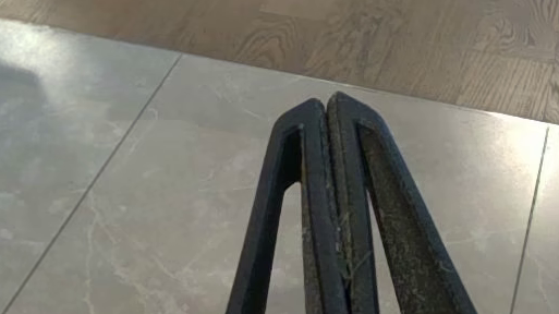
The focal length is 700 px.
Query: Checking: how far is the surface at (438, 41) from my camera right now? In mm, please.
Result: Roughly 1132 millimetres.
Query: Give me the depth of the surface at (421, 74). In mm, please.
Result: I'd say 1085 millimetres.
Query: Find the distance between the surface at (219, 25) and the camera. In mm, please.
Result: Approximately 1202 millimetres.
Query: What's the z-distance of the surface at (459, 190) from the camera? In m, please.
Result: 0.929 metres.
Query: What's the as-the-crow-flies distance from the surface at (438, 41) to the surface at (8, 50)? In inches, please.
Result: Around 28.5 inches, point to point.
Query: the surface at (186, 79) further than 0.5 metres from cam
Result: yes
